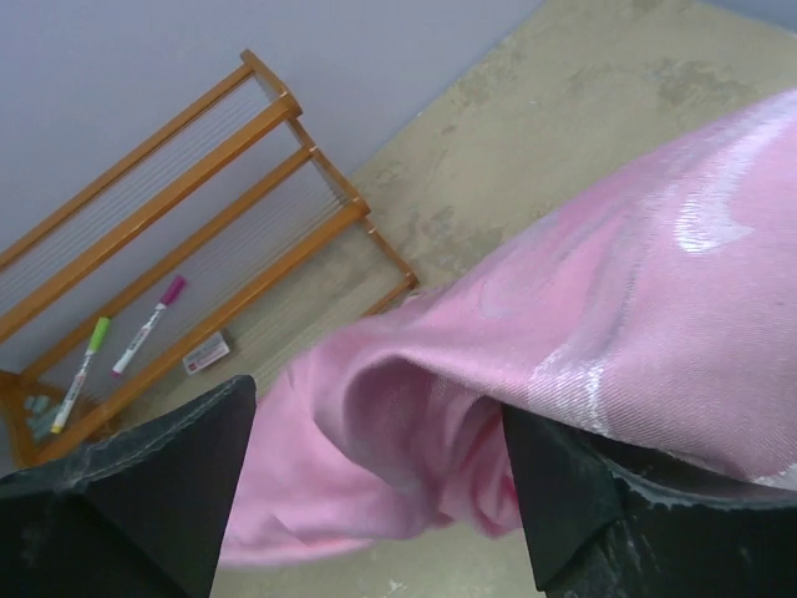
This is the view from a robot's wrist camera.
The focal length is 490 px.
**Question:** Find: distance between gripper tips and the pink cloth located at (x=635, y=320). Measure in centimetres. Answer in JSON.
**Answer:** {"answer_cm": 7.6}

